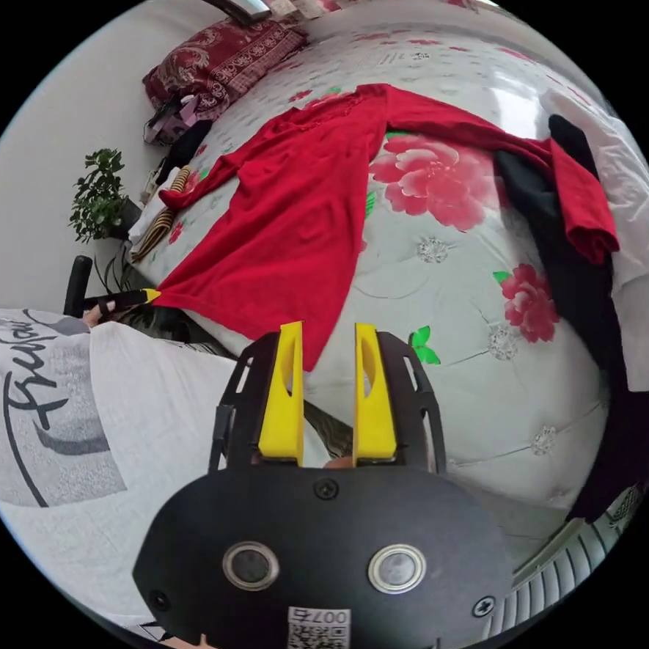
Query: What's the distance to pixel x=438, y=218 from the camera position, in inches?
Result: about 7.4 in
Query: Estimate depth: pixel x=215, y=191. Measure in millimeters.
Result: about 400 mm
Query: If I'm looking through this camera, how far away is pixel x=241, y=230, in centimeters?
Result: about 29.3 cm
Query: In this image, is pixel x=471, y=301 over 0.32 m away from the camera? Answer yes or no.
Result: no
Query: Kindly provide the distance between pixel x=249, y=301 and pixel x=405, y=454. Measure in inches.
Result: about 10.2 in
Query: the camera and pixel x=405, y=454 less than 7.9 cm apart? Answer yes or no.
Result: yes
